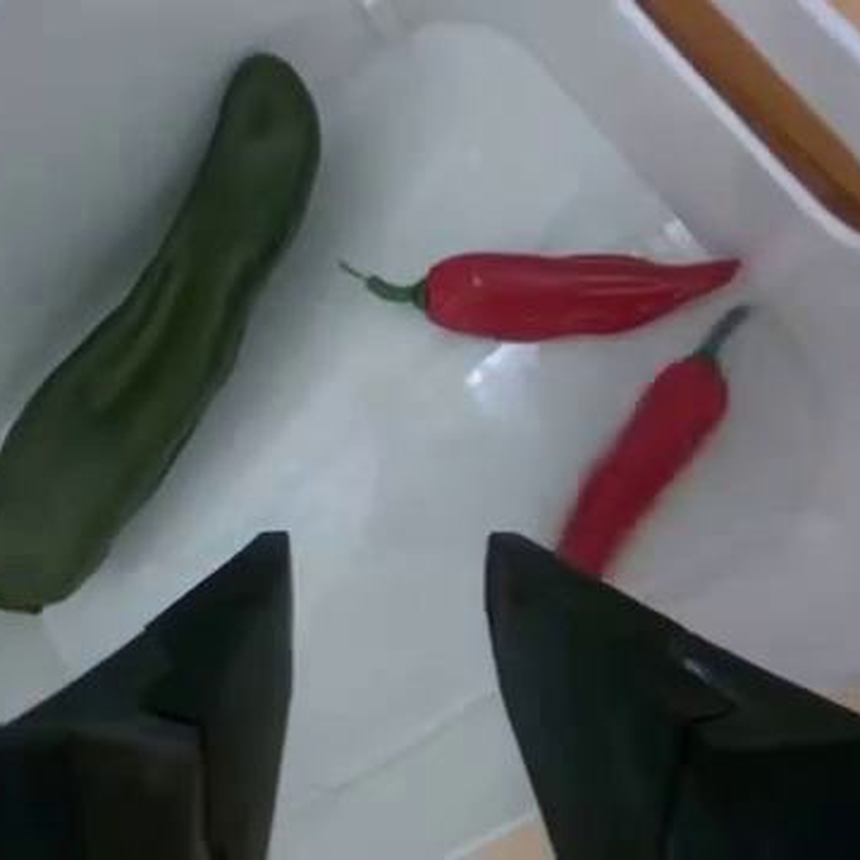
Input: To grab the pepper at (510,297), do I steer left or right?
Output: right
Input: Which way, and how far, should the hand shift sideways to be centered on the white bin at (854,548)? I need it in millimetres.
Output: 89 to the right
Input: Measure how far the pepper at (510,297) sits above or below the gripper's centerline in the wrist view. I need it in millimetres.
Output: 29 up
Input: Along the gripper's pointing direction, would the pepper at (510,297) lie beyond a 99 mm advance? Answer yes or no.
Output: no
Input: Report the distance the white bin at (854,548) lies ahead of the fingertips along the gripper's heading. I need it in millimetres. Digits only.
Output: 30
